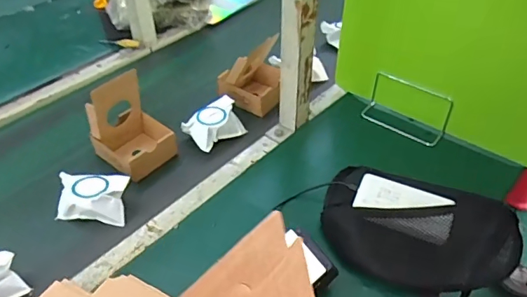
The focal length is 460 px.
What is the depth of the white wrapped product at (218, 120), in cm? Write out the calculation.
Endpoints: (181, 129), (234, 102)
True span: about 11.0 cm
Span in pixels = sqrt((234 - 181)^2 + (129 - 102)^2) = 59 px
Depth = focal length * true span / span in pixels = 460 * 11.0 / 59 = 85.8 cm
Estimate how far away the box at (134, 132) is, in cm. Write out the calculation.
Endpoints: (99, 86), (151, 172)
True span: about 17.2 cm
Span in pixels = sqrt((151 - 99)^2 + (172 - 86)^2) = 100 px
Depth = focal length * true span / span in pixels = 460 * 17.2 / 100 = 79.1 cm
